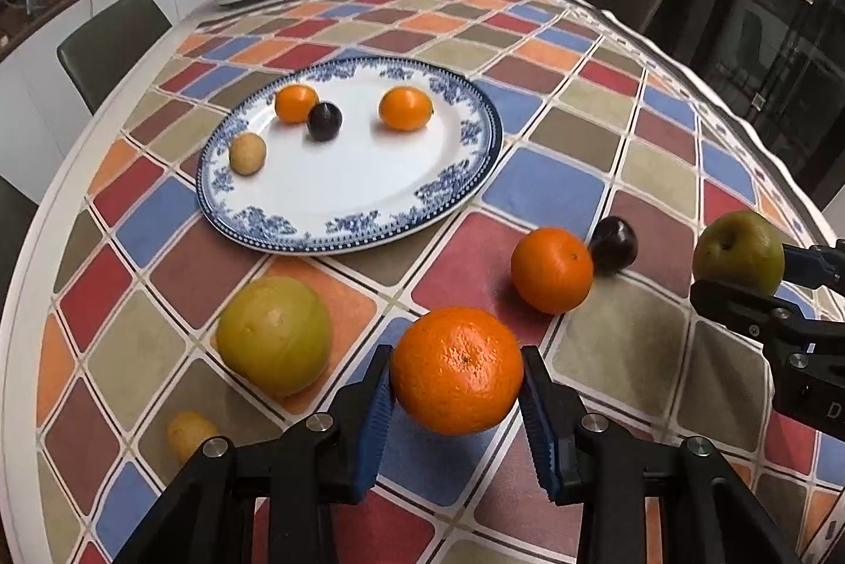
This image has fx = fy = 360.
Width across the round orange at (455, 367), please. About 3.9 centimetres
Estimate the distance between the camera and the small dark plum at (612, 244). About 17.8 centimetres
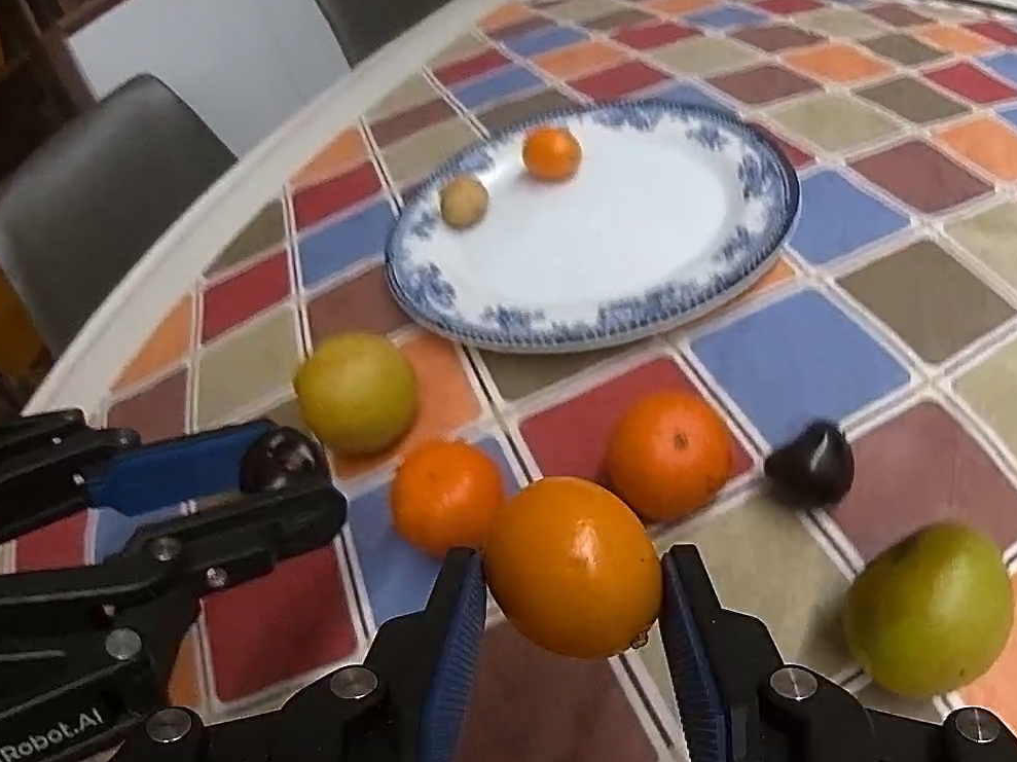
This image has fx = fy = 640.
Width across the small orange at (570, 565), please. About 3.4 centimetres
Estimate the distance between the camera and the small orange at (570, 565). About 10.4 centimetres
